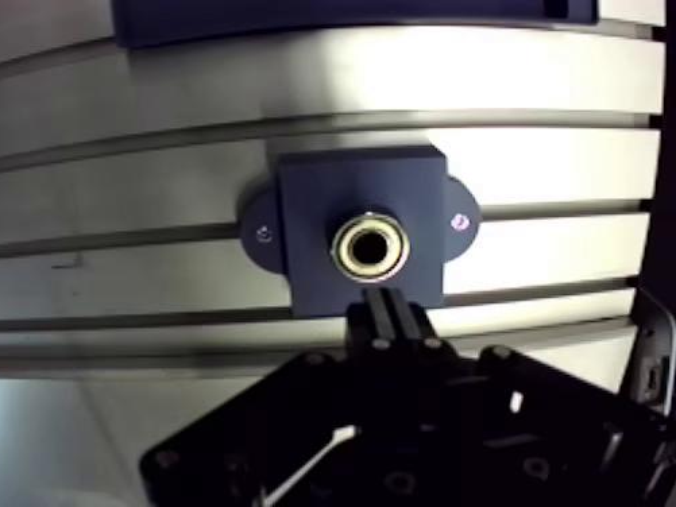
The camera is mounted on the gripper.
Relative to the camera, the brass-toned bearing at (370, 227) sits at a depth of 23cm.
The point at (402, 161) sits 22cm from the camera.
From where the picture was taken, the point at (205, 115) is about 23cm away.
Along the camera's viewing axis, the point at (462, 282) is 28cm out.
The z-distance from the camera to the point at (599, 277) is 28cm.
Between the point at (522, 340) and the point at (273, 108), the one more in the foreground is the point at (273, 108).
The estimated depth of the point at (165, 468) from the camera is 9cm.
A straight line from the point at (462, 282) to the brass-toned bearing at (370, 227) would be 8cm long.
